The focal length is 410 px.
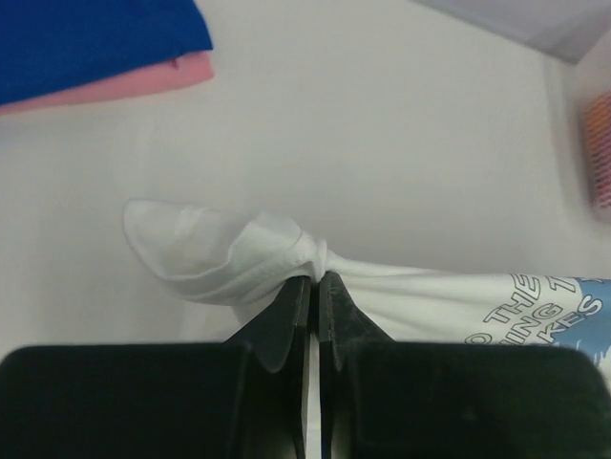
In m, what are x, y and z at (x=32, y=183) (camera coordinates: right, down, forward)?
(-0.226, -0.039, 0.349)

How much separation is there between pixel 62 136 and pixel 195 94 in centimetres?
12.7

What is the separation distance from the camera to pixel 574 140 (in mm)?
636

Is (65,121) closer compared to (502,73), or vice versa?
(65,121)

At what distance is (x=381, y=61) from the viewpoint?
0.522 m

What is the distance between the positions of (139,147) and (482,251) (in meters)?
0.406

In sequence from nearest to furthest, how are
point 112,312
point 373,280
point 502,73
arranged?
point 373,280, point 112,312, point 502,73

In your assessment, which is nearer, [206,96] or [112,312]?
[112,312]

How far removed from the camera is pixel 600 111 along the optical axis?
23.92 inches

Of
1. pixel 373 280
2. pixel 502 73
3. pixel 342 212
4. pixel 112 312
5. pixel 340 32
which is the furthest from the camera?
pixel 502 73

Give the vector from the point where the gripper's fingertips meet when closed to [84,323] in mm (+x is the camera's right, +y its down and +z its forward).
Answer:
(-180, 57, 188)

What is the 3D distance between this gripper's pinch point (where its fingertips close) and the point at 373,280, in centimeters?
2.4

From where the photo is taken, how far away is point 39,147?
1.170 feet

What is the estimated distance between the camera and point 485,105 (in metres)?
0.576

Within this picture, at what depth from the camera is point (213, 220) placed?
14.4 cm

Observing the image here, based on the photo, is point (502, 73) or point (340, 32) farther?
point (502, 73)

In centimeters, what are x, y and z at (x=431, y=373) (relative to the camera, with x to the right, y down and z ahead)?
(1.0, 1.2, 3.3)

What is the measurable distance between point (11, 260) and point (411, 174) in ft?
1.332

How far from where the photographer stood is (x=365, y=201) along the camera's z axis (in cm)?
46.0

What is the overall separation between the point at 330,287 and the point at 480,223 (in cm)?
44.6

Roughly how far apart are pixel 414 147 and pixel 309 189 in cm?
15.9

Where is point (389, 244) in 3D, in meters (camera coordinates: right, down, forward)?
(0.094, 0.016, 0.458)

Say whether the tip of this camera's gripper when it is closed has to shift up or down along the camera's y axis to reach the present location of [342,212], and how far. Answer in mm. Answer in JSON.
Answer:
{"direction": "up", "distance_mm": 37}

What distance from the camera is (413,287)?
0.157 metres

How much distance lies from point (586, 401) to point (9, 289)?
388 millimetres

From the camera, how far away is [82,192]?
1.181 ft

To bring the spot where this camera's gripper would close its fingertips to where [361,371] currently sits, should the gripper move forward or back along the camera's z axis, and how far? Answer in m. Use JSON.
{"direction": "back", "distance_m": 0.109}
